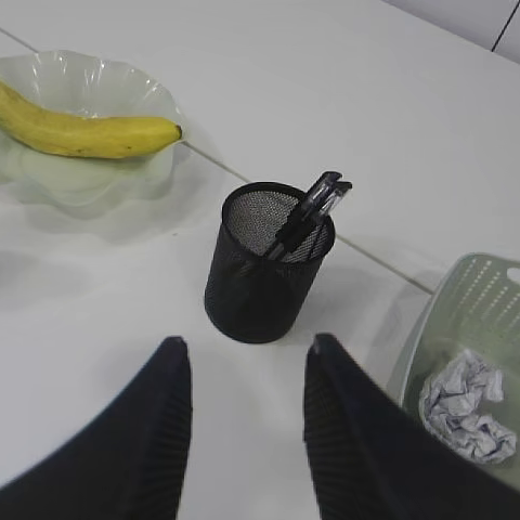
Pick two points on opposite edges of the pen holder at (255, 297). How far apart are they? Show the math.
Physical size ~ 12.7 cm
Opposite edges: (223, 333), (297, 188)
Apparent size = sqrt((297 - 223)**2 + (333 - 188)**2) = 163 px
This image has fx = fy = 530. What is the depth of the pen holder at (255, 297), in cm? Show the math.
Distance = focal length * physical size / apparent size = 530 * 12.7 / 163 = 41.3 cm
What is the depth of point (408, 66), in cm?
79.4
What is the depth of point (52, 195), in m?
0.449
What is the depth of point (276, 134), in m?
0.623
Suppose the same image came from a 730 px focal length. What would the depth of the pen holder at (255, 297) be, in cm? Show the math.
Distance = focal length * physical size / apparent size = 730 * 12.7 / 163 = 56.9 cm
